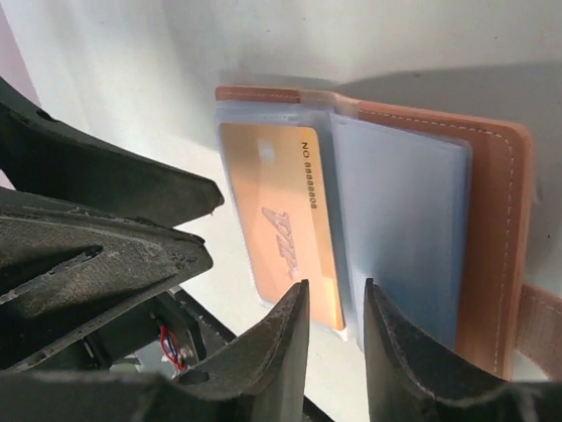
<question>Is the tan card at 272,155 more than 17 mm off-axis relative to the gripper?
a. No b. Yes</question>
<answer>b</answer>
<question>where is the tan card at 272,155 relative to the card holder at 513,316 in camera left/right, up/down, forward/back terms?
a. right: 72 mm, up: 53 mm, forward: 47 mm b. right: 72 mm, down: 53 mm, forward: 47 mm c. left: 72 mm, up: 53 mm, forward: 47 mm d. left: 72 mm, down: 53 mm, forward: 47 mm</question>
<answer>c</answer>
